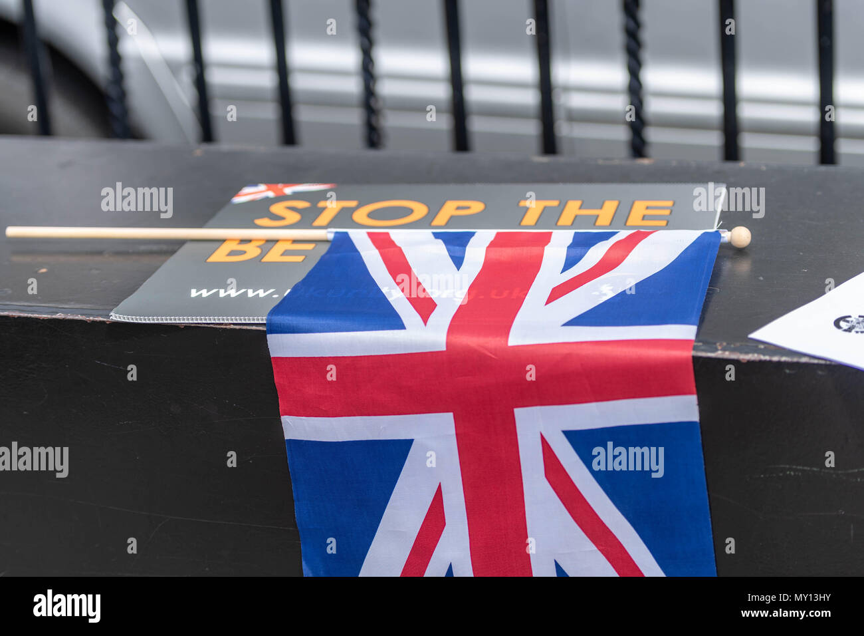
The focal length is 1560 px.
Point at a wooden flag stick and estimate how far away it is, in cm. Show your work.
Position in the image: (244, 235)
Opposite edges: (6, 230), (748, 235)
Size in pixels = √((748 - 6)² + (235 - 230)²) = 742 px
Actual size ≈ 59.7 cm
Depth = focal length × actual size / size in pixels = 1560 × 59.7 / 742 = 125.5 cm
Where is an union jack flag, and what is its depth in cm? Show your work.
Position in the image: (495, 403)
Opposite edges: (281, 403), (696, 403)
Size in pixels = 696 - 281 = 415 px
Actual size ≈ 29.1 cm
Depth = focal length × actual size / size in pixels = 1560 × 29.1 / 415 = 109.4 cm
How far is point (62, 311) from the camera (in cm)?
117.5
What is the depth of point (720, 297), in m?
1.123
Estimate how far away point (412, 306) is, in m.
1.120
